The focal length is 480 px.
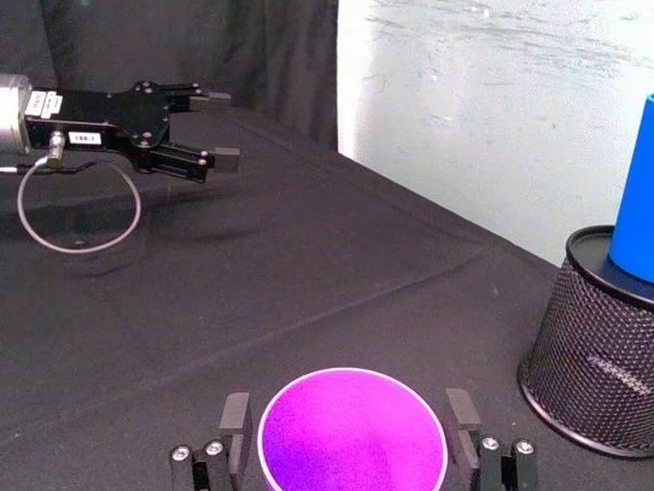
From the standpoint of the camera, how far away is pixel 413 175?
97.7 cm

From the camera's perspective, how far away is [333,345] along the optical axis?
0.320m

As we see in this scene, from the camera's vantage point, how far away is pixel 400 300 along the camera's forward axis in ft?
1.213

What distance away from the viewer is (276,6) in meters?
0.890

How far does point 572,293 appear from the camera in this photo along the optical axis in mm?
242

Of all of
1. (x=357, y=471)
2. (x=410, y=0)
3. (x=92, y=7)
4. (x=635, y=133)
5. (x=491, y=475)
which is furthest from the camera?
(x=410, y=0)

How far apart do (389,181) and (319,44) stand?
0.495 metres

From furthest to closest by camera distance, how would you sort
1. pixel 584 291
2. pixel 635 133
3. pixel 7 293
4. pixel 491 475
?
pixel 635 133
pixel 7 293
pixel 584 291
pixel 491 475

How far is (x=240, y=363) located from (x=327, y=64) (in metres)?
0.805

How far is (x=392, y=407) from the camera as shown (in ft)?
0.542

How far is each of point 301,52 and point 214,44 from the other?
18.8cm

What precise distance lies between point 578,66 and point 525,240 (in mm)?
276

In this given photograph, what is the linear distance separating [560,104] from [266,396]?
2.070 feet

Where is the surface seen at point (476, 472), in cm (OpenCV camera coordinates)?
(4.2, 6.5, 13.5)

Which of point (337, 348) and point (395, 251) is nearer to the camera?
point (337, 348)

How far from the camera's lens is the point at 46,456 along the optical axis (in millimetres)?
231

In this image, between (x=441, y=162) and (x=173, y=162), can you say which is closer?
(x=173, y=162)

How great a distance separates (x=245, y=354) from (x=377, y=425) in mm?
154

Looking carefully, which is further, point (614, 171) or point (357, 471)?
point (614, 171)

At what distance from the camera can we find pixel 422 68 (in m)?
0.887

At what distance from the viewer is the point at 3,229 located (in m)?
0.420

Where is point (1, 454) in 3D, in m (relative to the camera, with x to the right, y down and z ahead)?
(-0.163, 0.105, 0.230)

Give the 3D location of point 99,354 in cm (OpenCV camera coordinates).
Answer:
(-14.5, 6.9, 29.6)
